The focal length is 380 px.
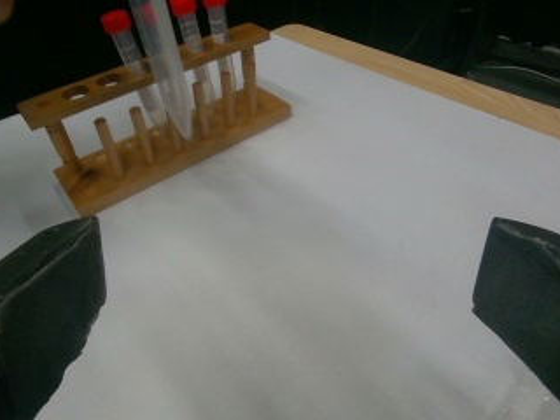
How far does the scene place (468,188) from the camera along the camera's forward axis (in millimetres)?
338

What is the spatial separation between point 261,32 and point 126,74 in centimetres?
14.2

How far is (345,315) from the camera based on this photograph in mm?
253

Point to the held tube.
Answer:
[165,67]

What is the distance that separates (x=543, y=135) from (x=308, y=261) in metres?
0.280

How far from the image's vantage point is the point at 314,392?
218 millimetres

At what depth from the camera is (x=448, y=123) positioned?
0.408m

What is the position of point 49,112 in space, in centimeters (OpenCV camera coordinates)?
(-17.7, -7.5, 27.8)

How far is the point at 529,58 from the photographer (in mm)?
1855

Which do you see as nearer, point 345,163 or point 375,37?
point 345,163

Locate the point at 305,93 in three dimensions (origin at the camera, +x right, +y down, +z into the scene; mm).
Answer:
(29, -139, 458)

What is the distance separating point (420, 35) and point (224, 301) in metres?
1.509

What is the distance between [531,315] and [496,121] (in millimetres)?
392

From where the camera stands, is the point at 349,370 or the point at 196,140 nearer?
the point at 349,370

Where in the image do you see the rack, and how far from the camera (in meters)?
[160, 123], 0.371 meters

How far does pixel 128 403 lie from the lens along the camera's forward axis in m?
0.210

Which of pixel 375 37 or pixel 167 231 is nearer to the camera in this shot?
pixel 167 231

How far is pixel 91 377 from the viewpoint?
0.722 feet

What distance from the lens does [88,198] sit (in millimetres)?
313
